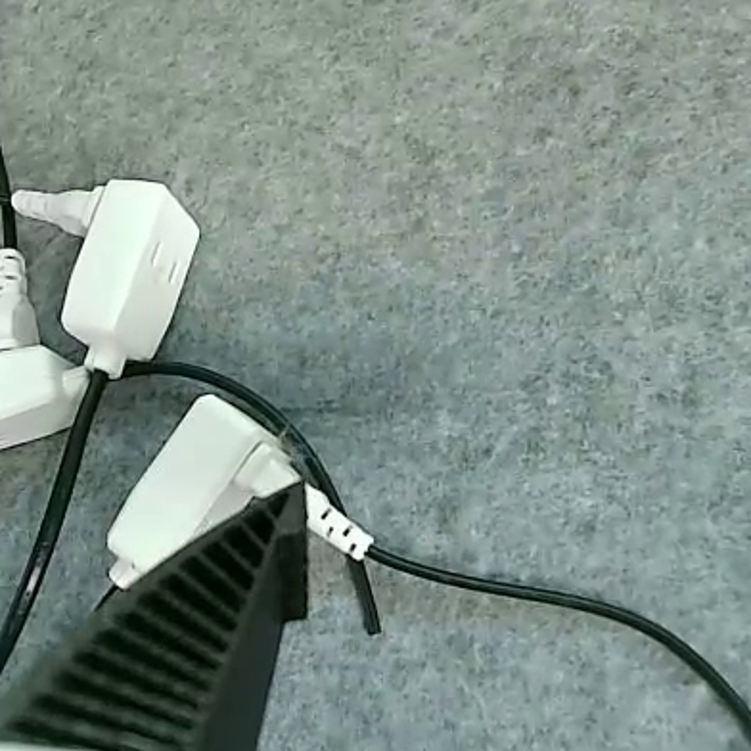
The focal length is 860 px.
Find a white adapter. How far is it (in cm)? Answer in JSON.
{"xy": [131, 267], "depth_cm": 24.3}
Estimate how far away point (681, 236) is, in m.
0.232
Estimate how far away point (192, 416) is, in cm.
22.8
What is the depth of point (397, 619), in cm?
22.9
